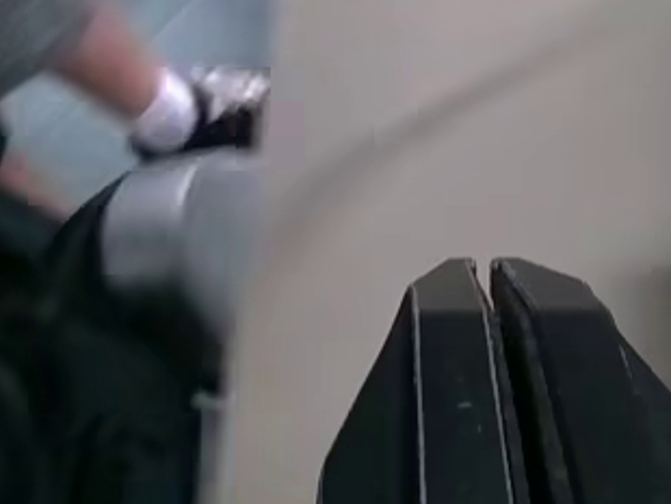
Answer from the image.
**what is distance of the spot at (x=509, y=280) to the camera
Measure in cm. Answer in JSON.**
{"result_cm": 8.4}

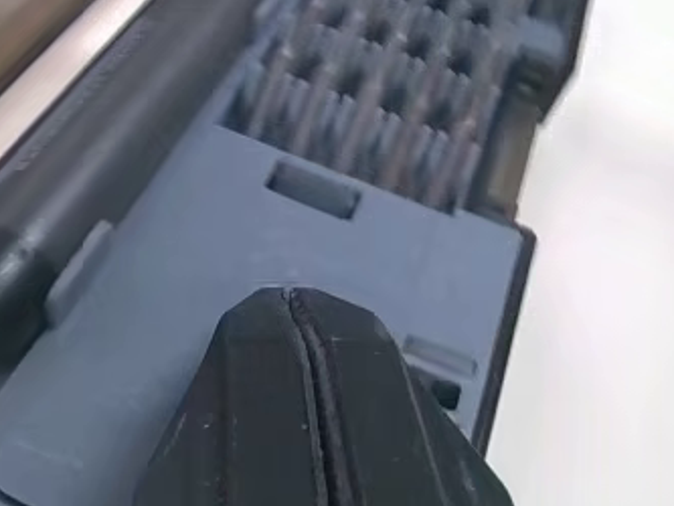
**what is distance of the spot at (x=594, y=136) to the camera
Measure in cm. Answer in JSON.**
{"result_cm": 16.8}

